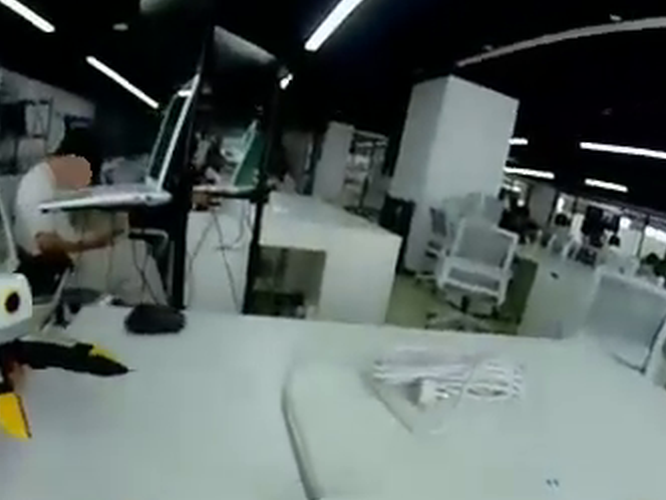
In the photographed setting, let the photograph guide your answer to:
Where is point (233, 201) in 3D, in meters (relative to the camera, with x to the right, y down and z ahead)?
(-0.516, -0.262, 2.175)

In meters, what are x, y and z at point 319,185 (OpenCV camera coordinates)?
(-0.161, -0.764, 4.999)

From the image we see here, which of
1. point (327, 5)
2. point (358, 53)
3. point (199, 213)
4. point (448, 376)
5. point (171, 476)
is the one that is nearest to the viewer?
point (171, 476)

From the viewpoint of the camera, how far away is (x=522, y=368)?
0.557 m

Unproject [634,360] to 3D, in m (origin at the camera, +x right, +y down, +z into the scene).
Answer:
(1.313, 0.427, 1.465)

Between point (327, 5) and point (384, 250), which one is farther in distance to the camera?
point (327, 5)

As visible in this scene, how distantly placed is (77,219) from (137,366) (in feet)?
5.099

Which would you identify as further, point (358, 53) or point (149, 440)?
point (358, 53)

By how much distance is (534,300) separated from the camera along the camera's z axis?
285.8cm

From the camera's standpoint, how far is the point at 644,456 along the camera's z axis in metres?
0.416

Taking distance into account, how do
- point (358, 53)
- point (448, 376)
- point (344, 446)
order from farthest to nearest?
point (358, 53) > point (448, 376) > point (344, 446)

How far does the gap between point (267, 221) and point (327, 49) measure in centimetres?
352.4

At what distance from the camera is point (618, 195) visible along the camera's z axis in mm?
3970

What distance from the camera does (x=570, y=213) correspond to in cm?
427.3

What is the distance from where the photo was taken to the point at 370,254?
7.529 ft

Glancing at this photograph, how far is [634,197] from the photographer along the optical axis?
3814 mm

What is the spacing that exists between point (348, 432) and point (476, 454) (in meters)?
0.145

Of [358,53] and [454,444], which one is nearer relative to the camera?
[454,444]

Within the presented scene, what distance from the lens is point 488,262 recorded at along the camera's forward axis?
2.983m

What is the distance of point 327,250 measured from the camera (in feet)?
7.338

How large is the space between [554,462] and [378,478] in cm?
22.4

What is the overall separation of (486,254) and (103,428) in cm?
295.7

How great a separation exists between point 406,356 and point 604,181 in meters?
4.715
